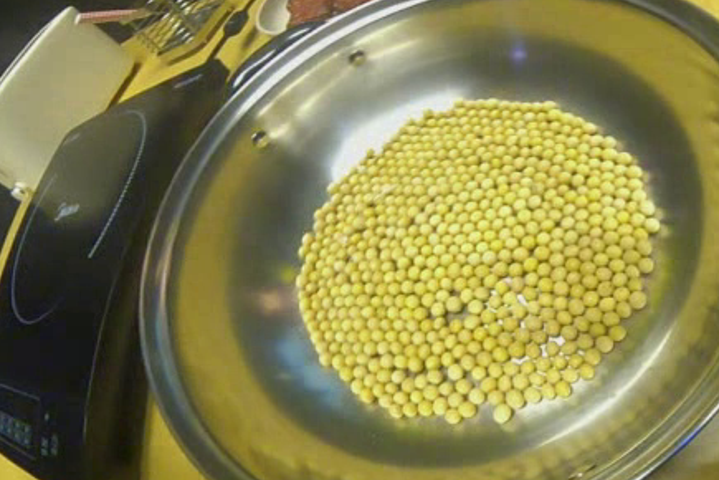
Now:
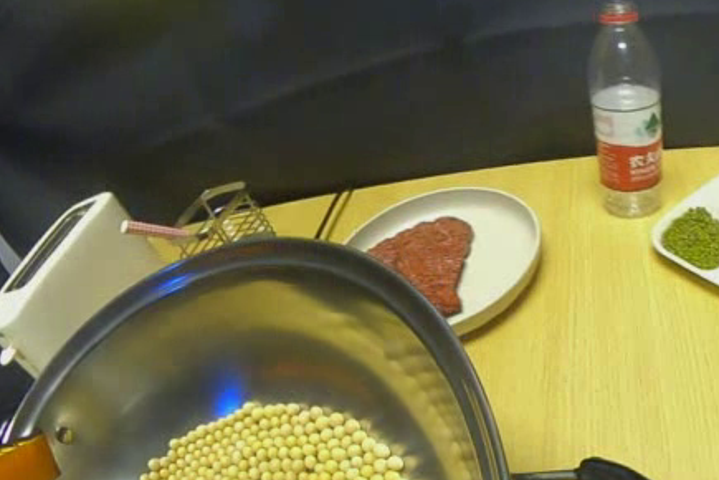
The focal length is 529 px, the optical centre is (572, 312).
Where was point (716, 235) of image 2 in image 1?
out of view
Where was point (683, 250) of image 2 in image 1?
out of view
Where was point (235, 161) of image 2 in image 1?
out of view
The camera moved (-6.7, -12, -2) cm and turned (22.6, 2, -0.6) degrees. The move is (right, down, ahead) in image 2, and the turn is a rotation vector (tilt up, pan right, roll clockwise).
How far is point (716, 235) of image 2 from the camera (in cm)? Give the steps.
Same point in image 1: out of view, so can't triangulate
Estimated depth ~ 44.8 cm
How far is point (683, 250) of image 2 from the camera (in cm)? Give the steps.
Same point in image 1: out of view, so can't triangulate
Estimated depth ~ 44.0 cm
